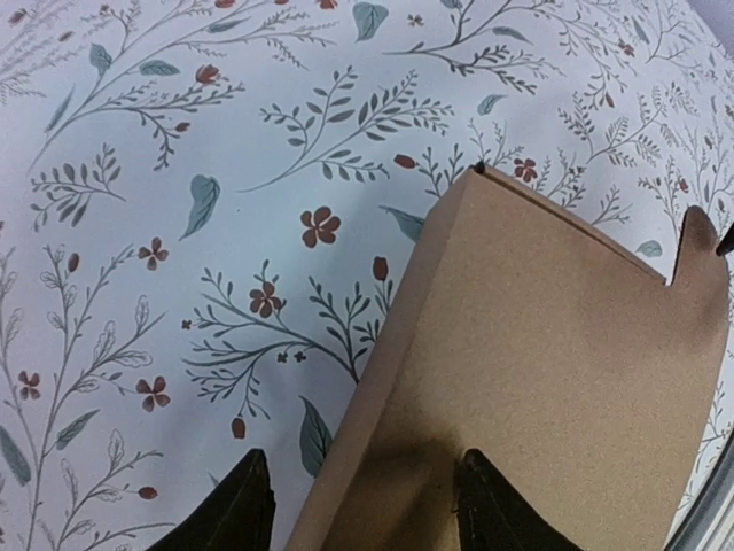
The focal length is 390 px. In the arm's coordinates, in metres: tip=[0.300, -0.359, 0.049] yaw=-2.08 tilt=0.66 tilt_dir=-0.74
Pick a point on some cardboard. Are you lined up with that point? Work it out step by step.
Cardboard: pixel (536, 347)
Spot straight below the gripper: (365, 471)
Gap right in the image: about 0.049 m
Gap up in the image: about 0.032 m
Image right, in the arm's axes = (cos(yaw), sin(yaw)) = (cos(-2.08), sin(-2.08)) = (-0.487, -0.873)
Image up, in the arm's axes = (-sin(yaw), cos(yaw)) = (0.873, -0.487)
Move = gap right * image right + gap up * image up = 0.049 * (-0.487, -0.873) + 0.032 * (0.873, -0.487) = (0.004, -0.058) m
New position = tip + move = (0.300, -0.359) + (0.004, -0.058) = (0.304, -0.417) m
Length of the move = sqrt(0.004^2 + (-0.058)^2) = 0.058 m
Lined up (within 0.02 m)? 0.058 >= 0.02, so no
